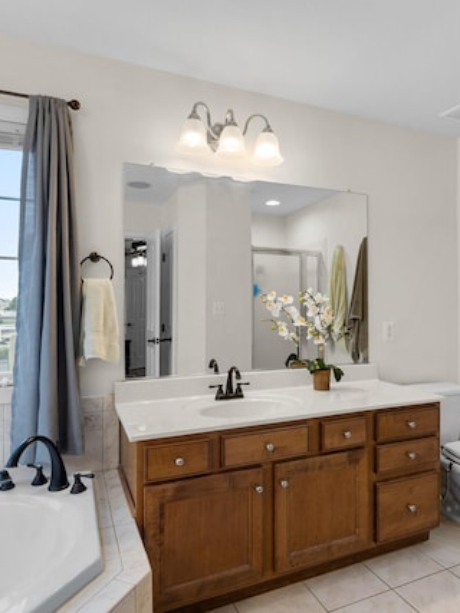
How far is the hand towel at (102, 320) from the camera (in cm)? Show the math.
Endpoints: (101, 277), (101, 360)
Real span: about 37.4 cm
Apparent span = 360 - 277 = 83 px
Focal length: about 450 px
Depth = focal length * real span / apparent span = 450 * 37.4 / 83 = 202.8 cm
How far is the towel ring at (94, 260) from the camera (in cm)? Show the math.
Endpoints: (80, 259), (114, 274)
Real span: about 17.4 cm
Apparent span = sqrt((114 - 80)^2 + (274 - 259)^2) = 37 px
Depth = focal length * real span / apparent span = 450 * 17.4 / 37 = 211.6 cm
